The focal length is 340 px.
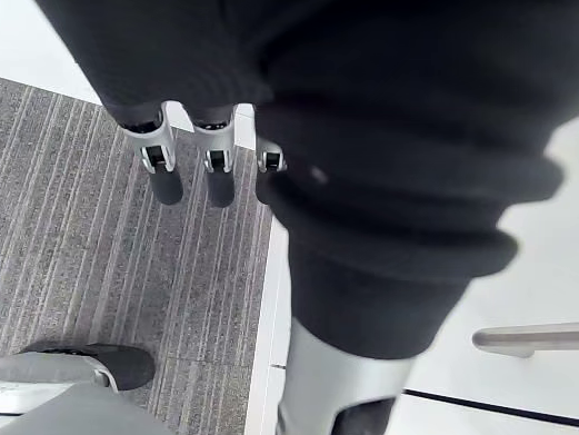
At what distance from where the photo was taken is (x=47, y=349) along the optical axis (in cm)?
47.8

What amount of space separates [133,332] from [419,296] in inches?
22.13

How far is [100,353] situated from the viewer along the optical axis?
465 mm

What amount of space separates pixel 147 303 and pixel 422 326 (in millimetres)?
554

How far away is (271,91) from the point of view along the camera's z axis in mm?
67

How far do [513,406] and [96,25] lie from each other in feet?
0.713

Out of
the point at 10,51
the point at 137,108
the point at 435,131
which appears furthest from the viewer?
the point at 10,51

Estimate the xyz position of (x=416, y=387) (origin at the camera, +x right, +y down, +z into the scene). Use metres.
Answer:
(0.082, 0.110, 0.215)

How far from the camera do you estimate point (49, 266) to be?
1.665 feet

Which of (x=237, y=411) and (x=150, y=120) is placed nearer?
(x=150, y=120)

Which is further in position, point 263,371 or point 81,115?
point 81,115

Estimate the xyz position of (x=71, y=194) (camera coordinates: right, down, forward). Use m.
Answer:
(-0.360, -0.038, 0.545)

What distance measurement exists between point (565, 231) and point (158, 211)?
0.555 m

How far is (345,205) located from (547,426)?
16.6 cm

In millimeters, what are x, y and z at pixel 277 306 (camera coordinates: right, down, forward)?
(-20, 141, 526)

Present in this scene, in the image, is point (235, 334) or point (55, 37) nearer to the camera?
point (55, 37)

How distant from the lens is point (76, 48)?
0.070 metres

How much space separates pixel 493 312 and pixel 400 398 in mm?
89

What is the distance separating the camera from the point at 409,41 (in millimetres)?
53

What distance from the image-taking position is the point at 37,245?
0.510m

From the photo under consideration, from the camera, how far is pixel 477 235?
2.49 inches

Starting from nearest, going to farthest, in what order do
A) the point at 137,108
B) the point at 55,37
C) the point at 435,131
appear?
1. the point at 435,131
2. the point at 137,108
3. the point at 55,37

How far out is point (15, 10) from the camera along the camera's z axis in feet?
1.375
